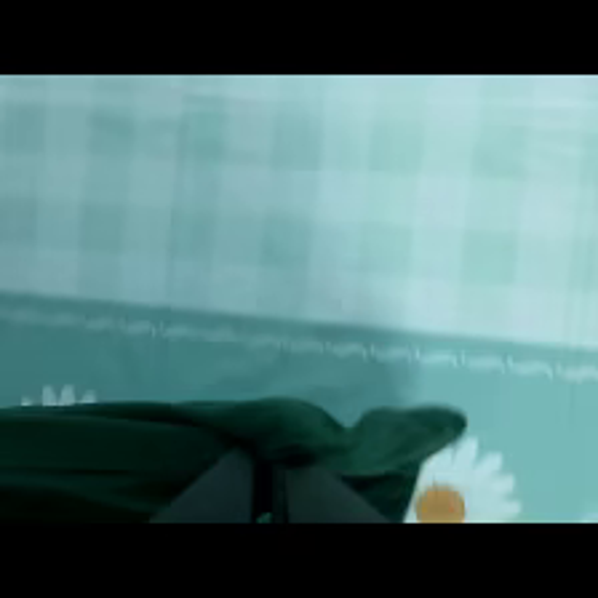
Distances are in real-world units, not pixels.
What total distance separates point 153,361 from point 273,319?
10.9 centimetres

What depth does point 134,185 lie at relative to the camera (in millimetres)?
525

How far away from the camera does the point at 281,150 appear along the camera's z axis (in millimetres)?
510

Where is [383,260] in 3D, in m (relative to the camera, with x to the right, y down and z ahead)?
(0.100, -0.059, 0.497)

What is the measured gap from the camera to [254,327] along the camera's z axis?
20.13 inches

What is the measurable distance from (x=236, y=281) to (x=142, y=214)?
0.327 feet

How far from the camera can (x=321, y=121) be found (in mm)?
505

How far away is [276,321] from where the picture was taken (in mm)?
509

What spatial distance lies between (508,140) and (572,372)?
0.620 ft

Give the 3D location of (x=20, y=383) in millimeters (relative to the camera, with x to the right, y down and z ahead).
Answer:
(-211, 44, 537)

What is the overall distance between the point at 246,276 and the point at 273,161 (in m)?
0.10

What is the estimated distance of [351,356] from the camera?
50.0cm

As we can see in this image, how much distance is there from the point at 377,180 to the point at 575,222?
0.511ft

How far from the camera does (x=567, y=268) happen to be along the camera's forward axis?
0.48 metres

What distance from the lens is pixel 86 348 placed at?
1.739 ft

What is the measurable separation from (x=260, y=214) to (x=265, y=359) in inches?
4.75

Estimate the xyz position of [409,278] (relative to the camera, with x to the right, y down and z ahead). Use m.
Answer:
(0.121, -0.044, 0.494)

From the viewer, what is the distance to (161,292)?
1.713ft
